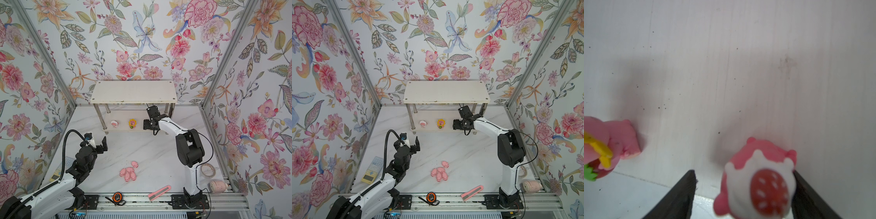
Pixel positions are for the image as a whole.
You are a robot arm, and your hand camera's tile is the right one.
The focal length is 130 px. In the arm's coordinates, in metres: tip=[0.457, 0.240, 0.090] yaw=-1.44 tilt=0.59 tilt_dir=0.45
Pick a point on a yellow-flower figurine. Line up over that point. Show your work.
Yellow-flower figurine: pixel (588, 147)
Going straight down, the gripper lands at: (741, 178)
Gap right in the image ≈ -0.096 m
Gap up in the image ≈ 0.022 m
Image right, in the arm's axes = (cos(yaw), sin(yaw)) = (cos(-1.44), sin(-1.44)) = (0.130, -0.991)
Image up, in the arm's axes = (-sin(yaw), cos(yaw)) = (0.991, 0.130)
Move = gap right * image right + gap up * image up = -0.096 * (0.130, -0.991) + 0.022 * (0.991, 0.130) = (0.009, 0.098) m
New position = tip + move = (0.457, 0.240) + (0.009, 0.098) = (0.466, 0.338) m
Length of the move = sqrt(0.009^2 + 0.098^2) = 0.098 m
Lined up before moving (within 0.02 m)? 0.098 >= 0.02, so no
